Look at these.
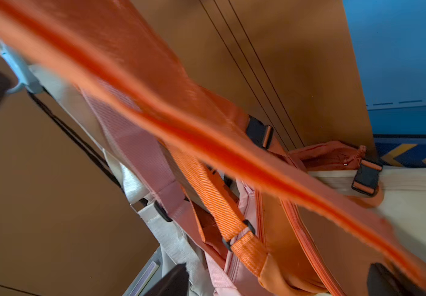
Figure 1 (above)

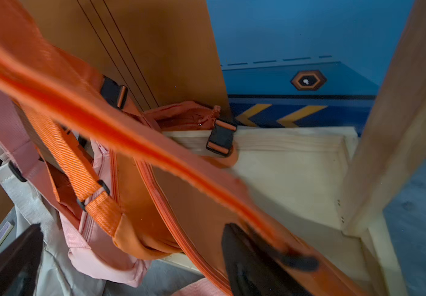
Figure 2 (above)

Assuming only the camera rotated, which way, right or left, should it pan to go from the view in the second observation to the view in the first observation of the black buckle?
Left.
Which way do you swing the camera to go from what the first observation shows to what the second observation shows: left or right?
Right.
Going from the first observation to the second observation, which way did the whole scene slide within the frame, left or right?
Left.
